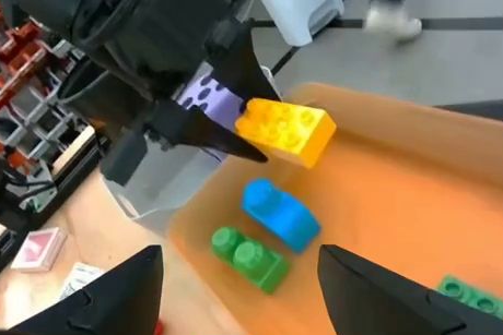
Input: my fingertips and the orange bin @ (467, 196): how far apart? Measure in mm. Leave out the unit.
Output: 214
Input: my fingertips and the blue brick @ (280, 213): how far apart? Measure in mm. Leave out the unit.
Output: 177
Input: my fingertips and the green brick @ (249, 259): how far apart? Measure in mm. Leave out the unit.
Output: 167
